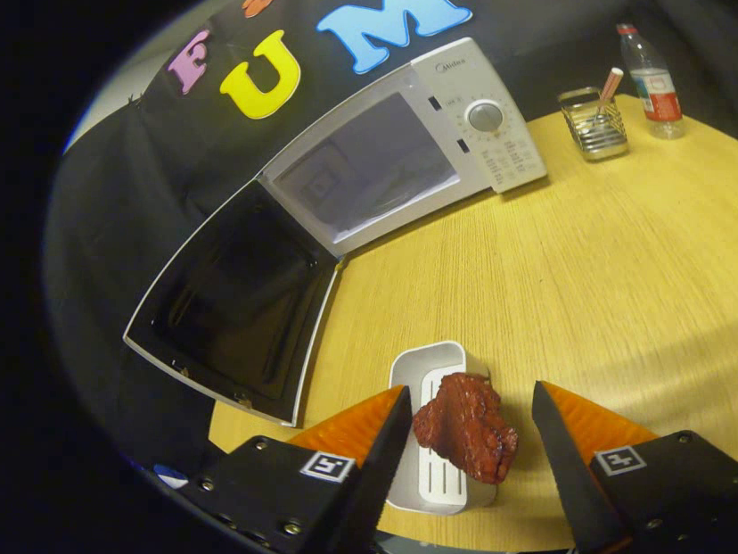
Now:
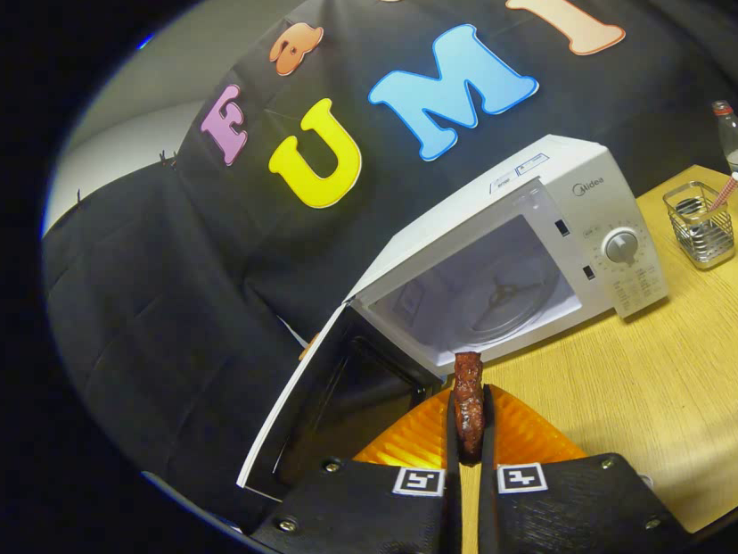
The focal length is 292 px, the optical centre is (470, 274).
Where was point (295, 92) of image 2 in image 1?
[255, 28]
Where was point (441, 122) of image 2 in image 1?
[376, 43]
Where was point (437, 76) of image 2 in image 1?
[380, 7]
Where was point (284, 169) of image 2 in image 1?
[233, 89]
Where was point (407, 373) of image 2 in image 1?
[303, 248]
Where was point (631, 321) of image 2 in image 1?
[509, 199]
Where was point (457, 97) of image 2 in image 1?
[395, 23]
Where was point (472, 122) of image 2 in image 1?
[404, 42]
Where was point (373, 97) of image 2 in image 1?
[320, 26]
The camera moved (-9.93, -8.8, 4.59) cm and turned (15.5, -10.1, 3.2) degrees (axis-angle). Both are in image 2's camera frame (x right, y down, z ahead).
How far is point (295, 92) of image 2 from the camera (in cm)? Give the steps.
Same point in image 1: (255, 28)
Lens distortion: too large to triangulate
Estimated depth ≈ 59.7 cm
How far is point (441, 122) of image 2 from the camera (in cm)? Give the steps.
Same point in image 1: (376, 43)
Lens distortion: too large to triangulate
Estimated depth ≈ 61.1 cm
